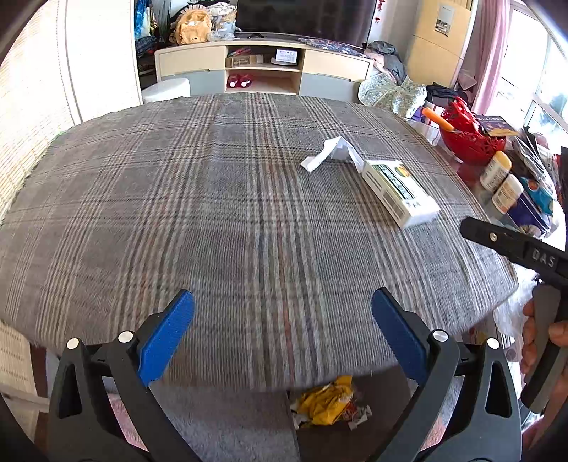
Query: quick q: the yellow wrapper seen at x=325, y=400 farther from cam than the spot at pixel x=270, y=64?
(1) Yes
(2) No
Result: 2
